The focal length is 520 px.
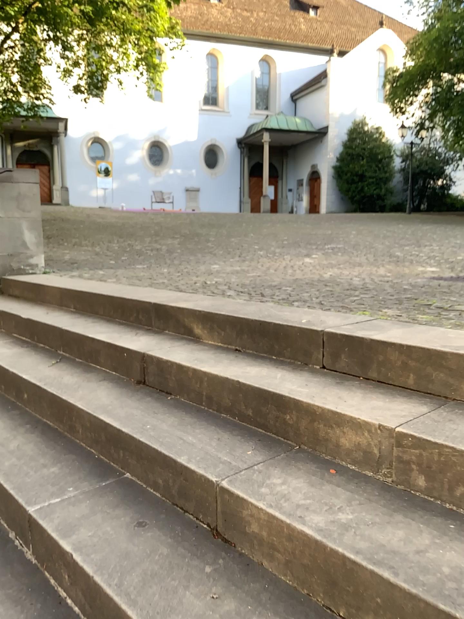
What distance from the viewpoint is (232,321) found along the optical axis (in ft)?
7.59

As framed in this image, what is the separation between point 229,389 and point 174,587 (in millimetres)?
746

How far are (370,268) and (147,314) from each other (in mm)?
2432

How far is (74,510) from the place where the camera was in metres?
1.50

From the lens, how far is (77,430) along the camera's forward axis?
202 centimetres

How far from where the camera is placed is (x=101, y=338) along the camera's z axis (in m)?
2.55

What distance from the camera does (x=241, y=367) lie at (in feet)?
6.34

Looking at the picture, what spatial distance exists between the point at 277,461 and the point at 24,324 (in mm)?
2460

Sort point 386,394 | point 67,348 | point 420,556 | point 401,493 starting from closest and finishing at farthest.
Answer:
point 420,556
point 401,493
point 386,394
point 67,348

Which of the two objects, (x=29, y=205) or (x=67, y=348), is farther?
(x=29, y=205)

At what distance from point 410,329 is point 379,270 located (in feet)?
8.89

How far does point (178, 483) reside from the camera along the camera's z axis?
1504 millimetres

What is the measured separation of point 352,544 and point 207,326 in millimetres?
1444

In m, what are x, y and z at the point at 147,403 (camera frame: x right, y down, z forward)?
(-0.32, 0.39, 2.01)

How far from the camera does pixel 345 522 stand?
1166 millimetres

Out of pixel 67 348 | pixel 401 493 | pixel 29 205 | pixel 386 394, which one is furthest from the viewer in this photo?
pixel 29 205

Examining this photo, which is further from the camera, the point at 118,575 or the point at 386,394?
the point at 386,394

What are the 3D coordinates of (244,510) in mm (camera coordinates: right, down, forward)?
(33, 520, 1298)

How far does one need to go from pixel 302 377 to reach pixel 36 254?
11.6 ft

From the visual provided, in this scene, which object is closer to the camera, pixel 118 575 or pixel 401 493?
pixel 118 575

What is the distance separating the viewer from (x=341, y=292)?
3770 mm

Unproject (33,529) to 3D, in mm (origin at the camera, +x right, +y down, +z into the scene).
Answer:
(-577, 663, 1515)

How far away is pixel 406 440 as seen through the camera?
4.30ft
